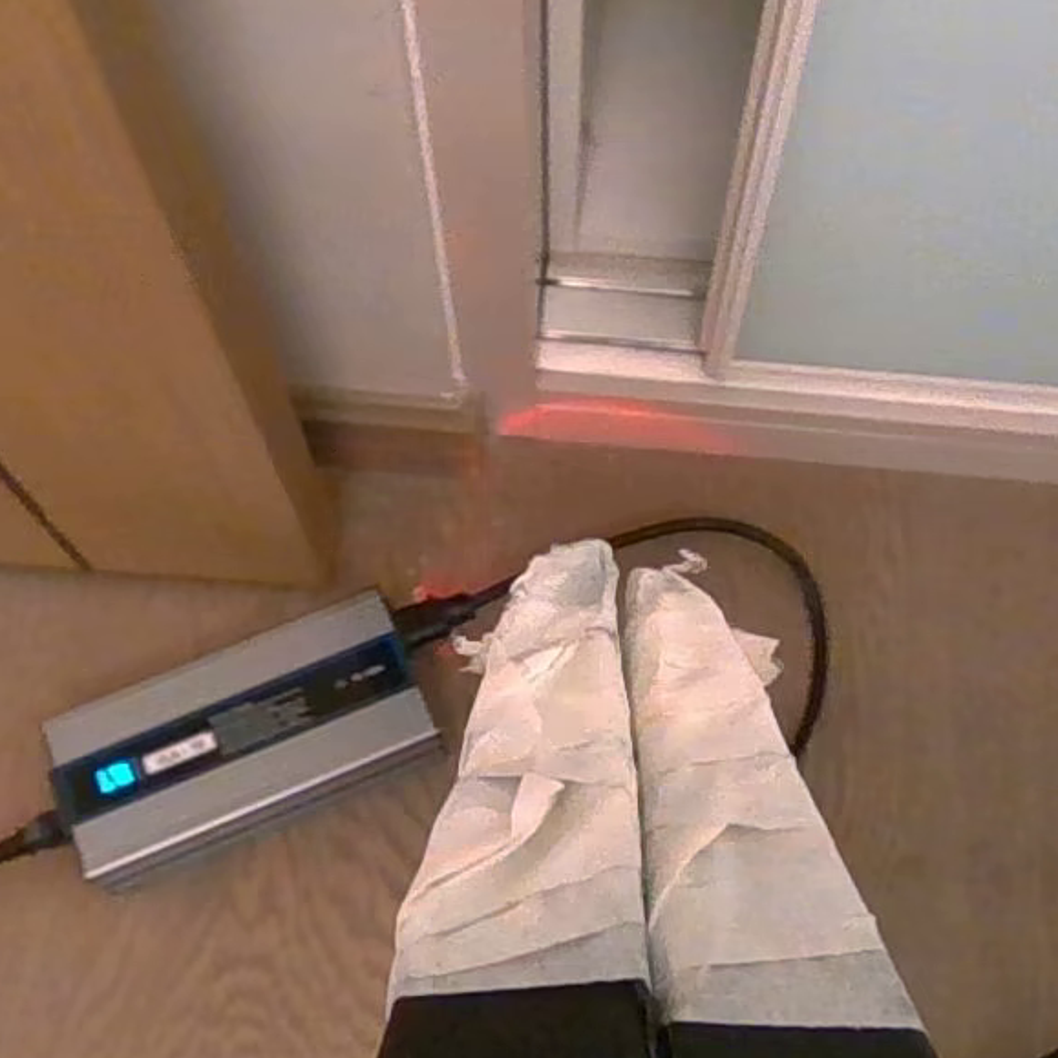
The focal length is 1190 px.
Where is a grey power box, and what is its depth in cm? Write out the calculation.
Location: (211, 750)
Opposite edges: (60, 813), (409, 670)
Size in the image = √((409 − 60)² + (813 − 670)²) = 377 px
True size ≈ 21.9 cm
Distance from the camera = focal length × true size ÷ size in the image = 1190 × 21.9 ÷ 377 = 69.1 cm
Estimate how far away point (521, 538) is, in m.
0.80
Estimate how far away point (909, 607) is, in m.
0.78
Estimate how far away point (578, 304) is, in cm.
78.2
